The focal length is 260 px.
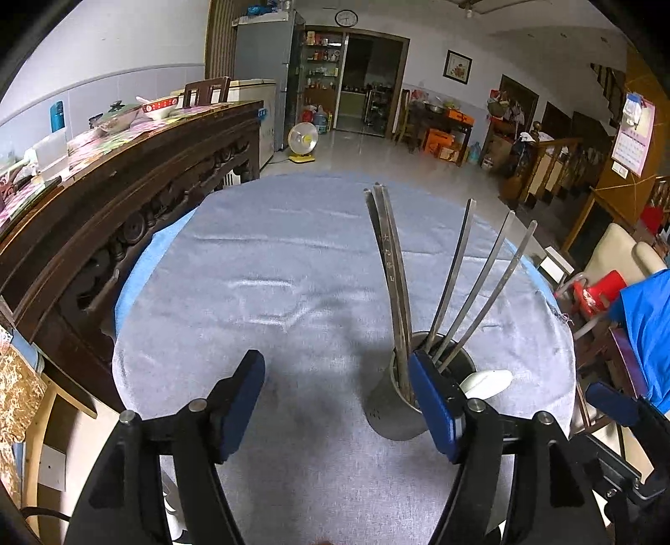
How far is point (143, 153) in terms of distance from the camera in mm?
301

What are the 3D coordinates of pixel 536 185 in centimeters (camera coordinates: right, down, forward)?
(251.8, -127.3, 228.9)

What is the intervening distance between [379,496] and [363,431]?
0.249ft

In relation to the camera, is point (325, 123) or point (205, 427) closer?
point (205, 427)

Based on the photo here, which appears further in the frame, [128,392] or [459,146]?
[459,146]

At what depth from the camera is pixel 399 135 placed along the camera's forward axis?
372.4 centimetres

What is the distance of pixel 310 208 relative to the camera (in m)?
0.538

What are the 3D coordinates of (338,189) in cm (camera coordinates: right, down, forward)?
(0.8, -25.1, 63.1)

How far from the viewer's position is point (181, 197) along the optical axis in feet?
1.550

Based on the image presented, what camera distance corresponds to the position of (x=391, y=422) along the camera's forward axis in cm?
20.7

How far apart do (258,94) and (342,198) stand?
5.667 ft

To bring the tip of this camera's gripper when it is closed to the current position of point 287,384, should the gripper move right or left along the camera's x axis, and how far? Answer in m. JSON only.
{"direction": "left", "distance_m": 0.053}

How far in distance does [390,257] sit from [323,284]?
0.700 feet

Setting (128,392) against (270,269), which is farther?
(270,269)

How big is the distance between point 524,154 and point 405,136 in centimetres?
209.3

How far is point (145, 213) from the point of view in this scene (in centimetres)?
35.9

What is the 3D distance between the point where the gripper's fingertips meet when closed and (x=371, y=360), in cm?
18.3

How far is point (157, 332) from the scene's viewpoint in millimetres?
274

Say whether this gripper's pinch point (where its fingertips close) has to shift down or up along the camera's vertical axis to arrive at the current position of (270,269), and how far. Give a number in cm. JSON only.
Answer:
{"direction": "up", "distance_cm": 6.1}

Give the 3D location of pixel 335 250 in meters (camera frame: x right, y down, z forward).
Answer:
(0.000, -0.064, 0.444)

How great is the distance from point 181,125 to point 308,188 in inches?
13.87

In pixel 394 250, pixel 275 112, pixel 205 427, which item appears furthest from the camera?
pixel 275 112

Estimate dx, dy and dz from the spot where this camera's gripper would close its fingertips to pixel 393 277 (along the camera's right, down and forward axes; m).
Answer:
(0.041, -0.041, 0.045)

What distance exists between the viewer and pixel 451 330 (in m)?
0.221

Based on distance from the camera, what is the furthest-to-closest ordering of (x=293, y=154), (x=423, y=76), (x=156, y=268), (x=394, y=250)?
(x=423, y=76) → (x=293, y=154) → (x=156, y=268) → (x=394, y=250)

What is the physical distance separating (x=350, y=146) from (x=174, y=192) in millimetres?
3317

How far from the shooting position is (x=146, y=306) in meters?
0.296
